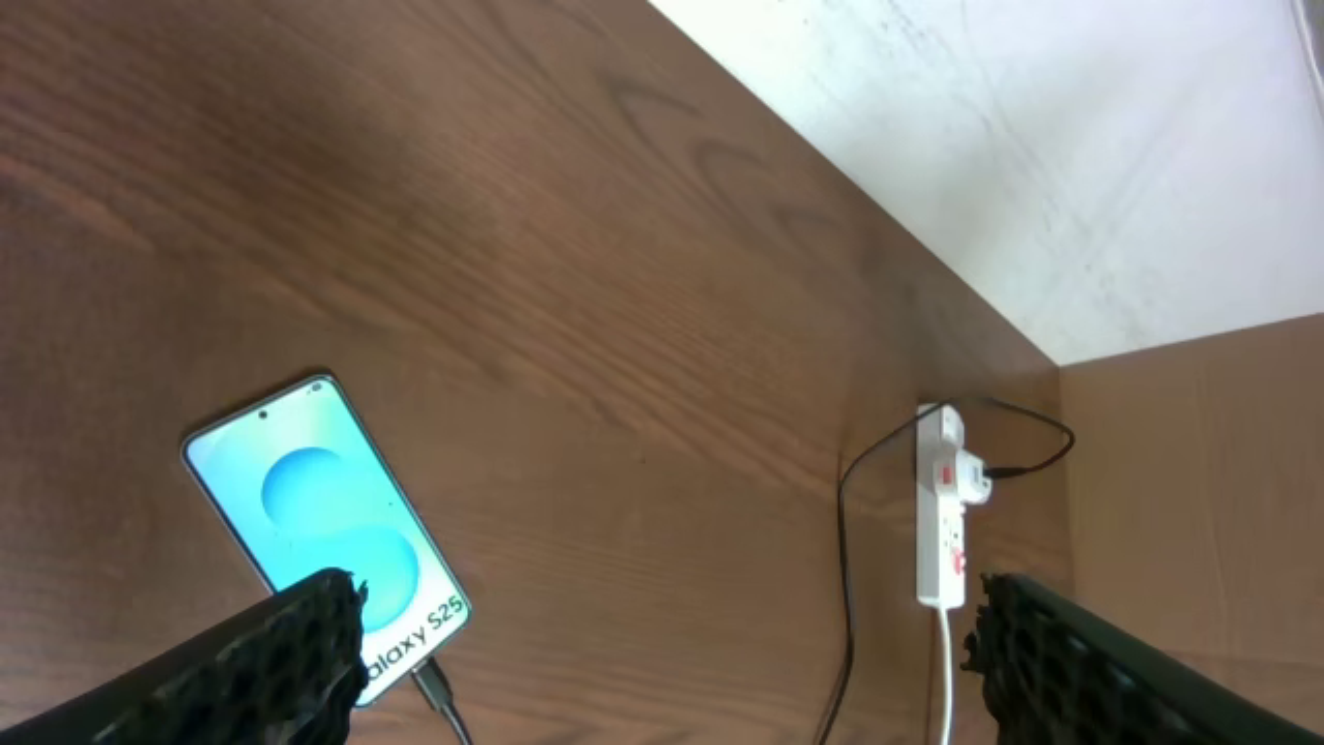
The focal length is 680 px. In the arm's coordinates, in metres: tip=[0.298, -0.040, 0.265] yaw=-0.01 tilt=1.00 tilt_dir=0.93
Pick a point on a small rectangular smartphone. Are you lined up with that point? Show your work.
Small rectangular smartphone: pixel (286, 466)
Where the gripper would land if lowered straight down: (235, 580)
Offset right in the image ≈ 0.010 m
Offset up in the image ≈ 0.050 m
Image right, in the arm's axes = (cos(yaw), sin(yaw)) = (cos(-0.01), sin(-0.01)) = (1.000, -0.010)
Image up, in the arm's axes = (-sin(yaw), cos(yaw)) = (0.010, 1.000)
Move = offset right · image right + offset up · image up = 0.010 · (1.000, -0.010) + 0.050 · (0.010, 1.000) = (0.011, 0.050) m
Target = tip + move = (0.298, -0.040) + (0.011, 0.050) = (0.309, 0.010) m
Distance to move = √(0.011² + 0.050²) = 0.051 m
Lined up (within 0.02 m)? 0.051 ≥ 0.02, so no
